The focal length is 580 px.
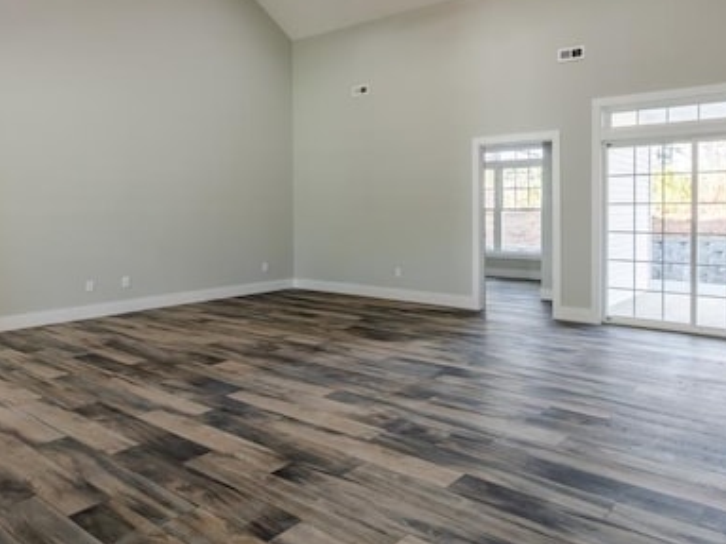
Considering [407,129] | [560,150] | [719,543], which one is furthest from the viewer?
[407,129]

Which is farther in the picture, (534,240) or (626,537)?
(534,240)

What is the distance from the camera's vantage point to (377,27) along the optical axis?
305 inches

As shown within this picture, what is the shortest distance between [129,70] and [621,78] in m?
5.68

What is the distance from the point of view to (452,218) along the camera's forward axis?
725 cm

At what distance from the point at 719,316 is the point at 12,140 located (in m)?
7.38

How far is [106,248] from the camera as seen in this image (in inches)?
281

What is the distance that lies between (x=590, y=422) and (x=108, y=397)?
318 cm

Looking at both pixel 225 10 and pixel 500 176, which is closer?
pixel 225 10

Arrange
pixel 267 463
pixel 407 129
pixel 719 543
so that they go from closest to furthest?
pixel 719 543 → pixel 267 463 → pixel 407 129

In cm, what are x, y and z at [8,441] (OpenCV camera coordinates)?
(-194, 92, 349)

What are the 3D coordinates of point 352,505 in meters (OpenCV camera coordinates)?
(-0.03, 1.00, 2.60)

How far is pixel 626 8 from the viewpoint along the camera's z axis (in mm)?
5477

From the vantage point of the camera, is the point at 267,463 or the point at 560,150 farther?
the point at 560,150

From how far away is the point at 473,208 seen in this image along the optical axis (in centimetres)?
702

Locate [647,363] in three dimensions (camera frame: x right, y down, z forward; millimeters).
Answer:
(2324, 741, 4544)

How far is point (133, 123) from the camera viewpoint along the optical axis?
718 centimetres

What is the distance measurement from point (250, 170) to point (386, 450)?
6113mm

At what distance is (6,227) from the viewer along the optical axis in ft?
20.9

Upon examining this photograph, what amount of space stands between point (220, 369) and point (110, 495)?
6.72 ft

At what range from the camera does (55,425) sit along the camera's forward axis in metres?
3.69

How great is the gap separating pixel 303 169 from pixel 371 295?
2293 millimetres

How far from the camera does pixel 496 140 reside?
21.9ft
